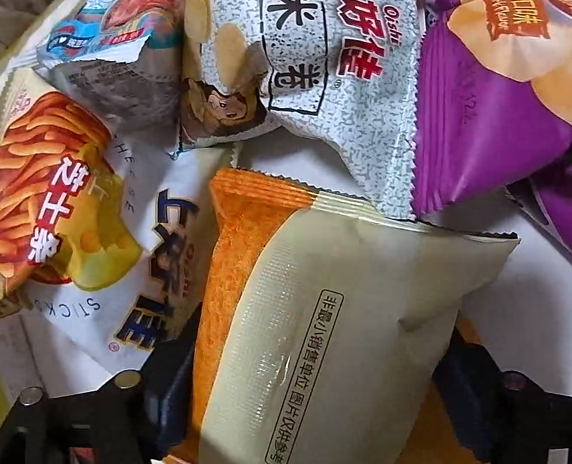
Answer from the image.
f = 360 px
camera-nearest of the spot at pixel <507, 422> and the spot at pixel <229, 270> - the spot at pixel <507, 422>
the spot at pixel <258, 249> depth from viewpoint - 85 mm
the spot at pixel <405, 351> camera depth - 76 mm
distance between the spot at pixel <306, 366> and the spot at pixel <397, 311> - 23 mm
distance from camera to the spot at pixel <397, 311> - 75 mm
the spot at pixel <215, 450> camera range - 73 mm
